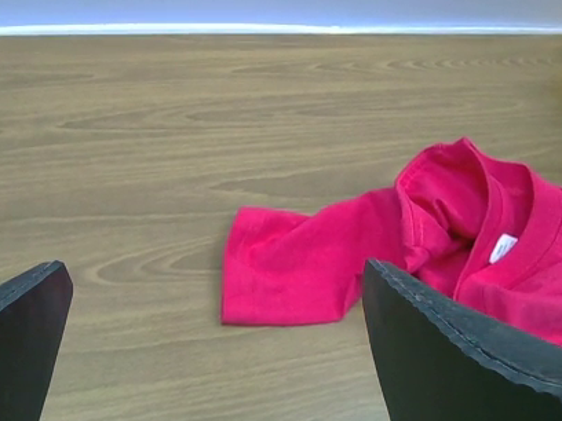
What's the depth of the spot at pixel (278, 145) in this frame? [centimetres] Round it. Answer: 53 cm
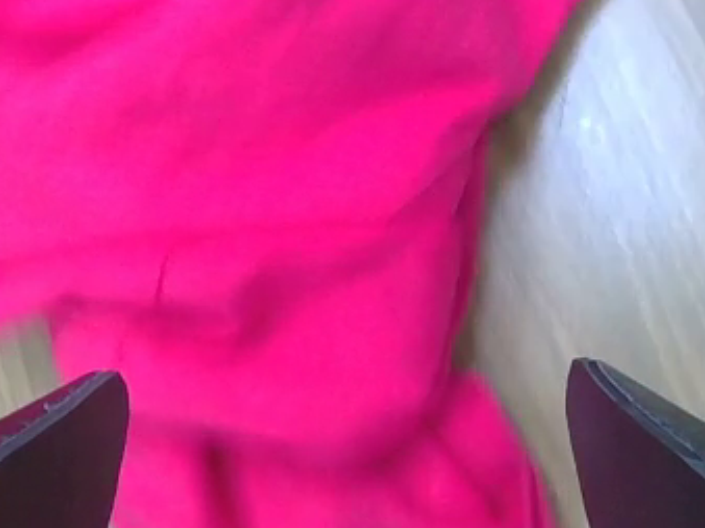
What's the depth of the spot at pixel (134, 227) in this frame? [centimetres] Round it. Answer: 25 cm
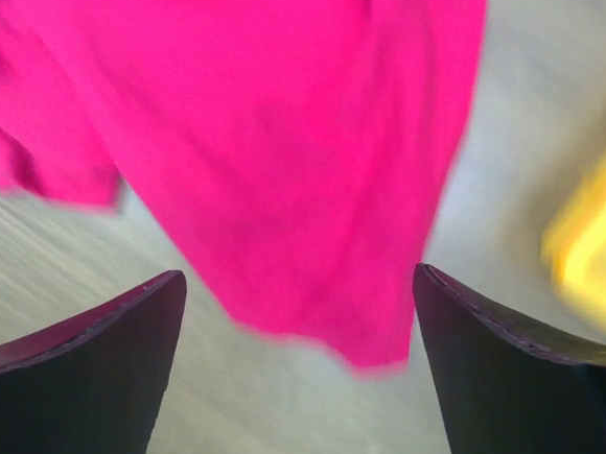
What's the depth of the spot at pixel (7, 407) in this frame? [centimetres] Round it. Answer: 6 cm
